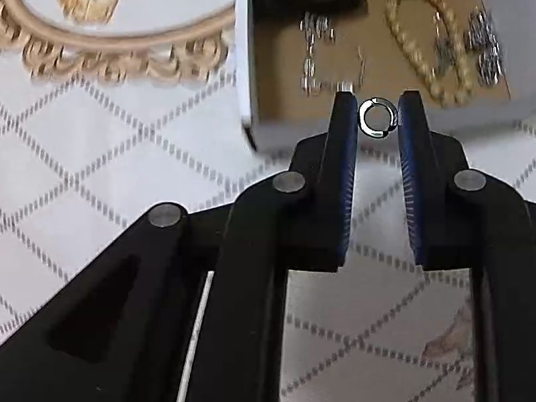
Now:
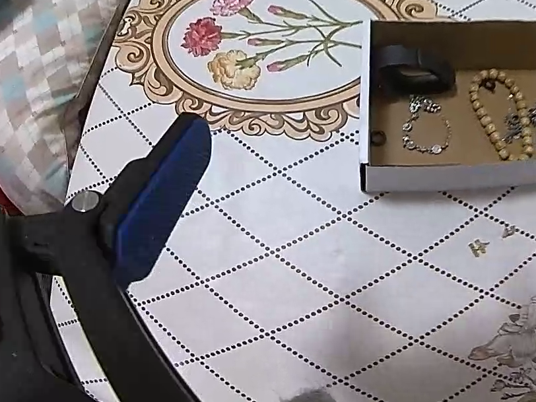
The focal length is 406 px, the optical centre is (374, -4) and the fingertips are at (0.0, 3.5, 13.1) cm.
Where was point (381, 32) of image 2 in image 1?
out of view
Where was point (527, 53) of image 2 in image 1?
out of view
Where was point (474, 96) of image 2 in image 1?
[392, 16]
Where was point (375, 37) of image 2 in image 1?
out of view
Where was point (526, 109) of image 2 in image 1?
[459, 32]
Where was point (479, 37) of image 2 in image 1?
out of view
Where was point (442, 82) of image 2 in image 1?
out of view
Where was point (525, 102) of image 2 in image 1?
[457, 23]
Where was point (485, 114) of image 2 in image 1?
[408, 39]
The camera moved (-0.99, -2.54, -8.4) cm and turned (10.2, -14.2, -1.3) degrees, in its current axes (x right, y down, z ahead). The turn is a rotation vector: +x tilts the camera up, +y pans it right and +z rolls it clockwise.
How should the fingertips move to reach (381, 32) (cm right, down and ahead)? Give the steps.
In image 1: out of view, so can't triangulate
Estimated depth ≈ 32.4 cm
Right of the camera = (x - centre x) * depth / focal length = (381 - 374) * 32.4 / 406 = 0.6 cm
Down from the camera = (y - centre y) * depth / focal length = (32 - (-4)) * 32.4 / 406 = 2.9 cm
Offset = (right, down, depth) - fingertips = (0.6, 2.9, 32.4) - (0.0, 3.5, 13.1) = (0.6, -0.6, 19.3) cm
Between the fingers? no
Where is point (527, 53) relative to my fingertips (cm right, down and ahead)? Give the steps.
In image 1: out of view, so can't triangulate
Estimated depth ≈ 35.0 cm
Right of the camera ≈ 13.9 cm
Down from the camera ≈ 5.2 cm
Offset = (right, down, depth) - fingertips = (13.9, 5.2, 35.0) - (0.0, 3.5, 13.1) = (13.9, 1.7, 21.9) cm
Between the fingers? no
